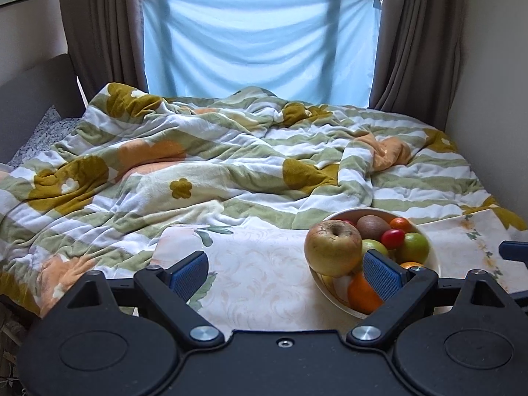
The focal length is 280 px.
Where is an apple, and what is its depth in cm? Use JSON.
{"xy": [333, 243], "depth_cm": 29.8}
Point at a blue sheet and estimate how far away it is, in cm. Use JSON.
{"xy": [210, 43], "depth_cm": 128.1}
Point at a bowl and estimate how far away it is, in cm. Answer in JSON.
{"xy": [326, 284], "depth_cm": 33.4}
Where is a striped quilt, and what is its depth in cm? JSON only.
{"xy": [147, 163], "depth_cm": 80.6}
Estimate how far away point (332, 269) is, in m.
0.303
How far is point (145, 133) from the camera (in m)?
0.843
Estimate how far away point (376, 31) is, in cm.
126.3
